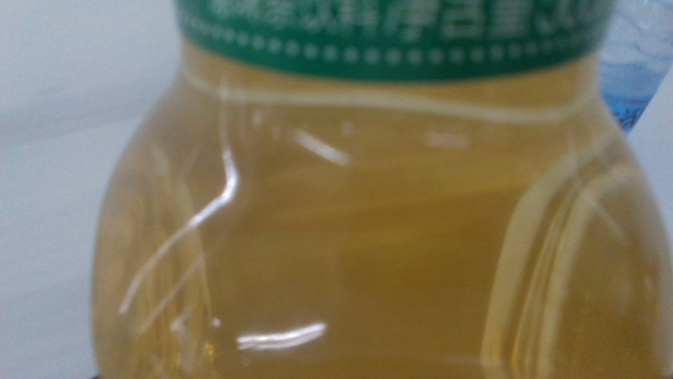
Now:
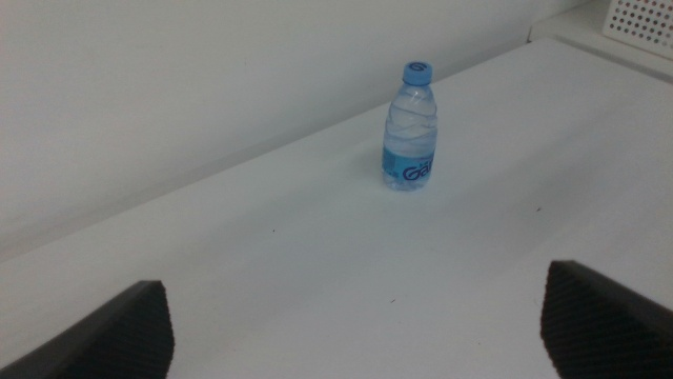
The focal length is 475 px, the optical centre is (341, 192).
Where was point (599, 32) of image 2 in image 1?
out of view
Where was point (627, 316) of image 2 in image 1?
on the gripper
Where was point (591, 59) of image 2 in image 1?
out of view
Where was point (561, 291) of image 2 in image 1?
on the gripper
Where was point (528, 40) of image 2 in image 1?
out of view
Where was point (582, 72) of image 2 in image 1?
out of view
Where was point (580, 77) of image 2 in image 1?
out of view
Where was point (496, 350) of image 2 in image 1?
out of view
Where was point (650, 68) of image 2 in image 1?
out of view
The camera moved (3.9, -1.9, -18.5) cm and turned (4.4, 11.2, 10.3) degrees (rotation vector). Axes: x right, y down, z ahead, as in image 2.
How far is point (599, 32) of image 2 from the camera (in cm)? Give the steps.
Same point in image 1: out of view, so can't triangulate
Depth: about 96.7 cm
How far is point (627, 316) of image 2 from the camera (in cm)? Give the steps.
Same point in image 1: it moves with the camera, so can't triangulate
Depth: about 8.7 cm
